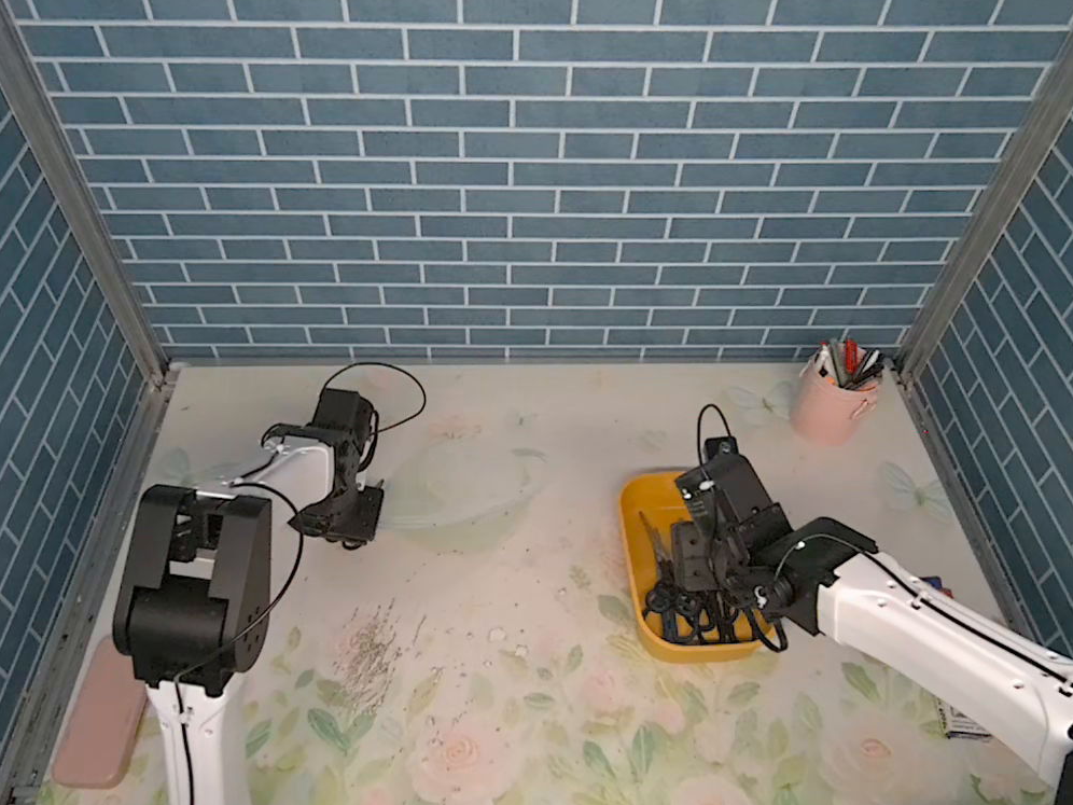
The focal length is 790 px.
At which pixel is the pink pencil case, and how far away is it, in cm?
(85, 754), 86.8 cm
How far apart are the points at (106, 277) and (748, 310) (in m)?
0.936
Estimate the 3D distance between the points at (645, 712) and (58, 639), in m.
0.725
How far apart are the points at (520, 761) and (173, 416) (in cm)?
70.9
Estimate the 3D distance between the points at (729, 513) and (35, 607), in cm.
82.8
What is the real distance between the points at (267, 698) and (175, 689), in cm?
36.4
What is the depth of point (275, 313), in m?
1.200
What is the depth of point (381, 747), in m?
0.866
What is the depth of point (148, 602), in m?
0.561
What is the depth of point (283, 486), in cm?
66.4
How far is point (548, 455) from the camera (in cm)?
112.5
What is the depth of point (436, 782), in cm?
84.1
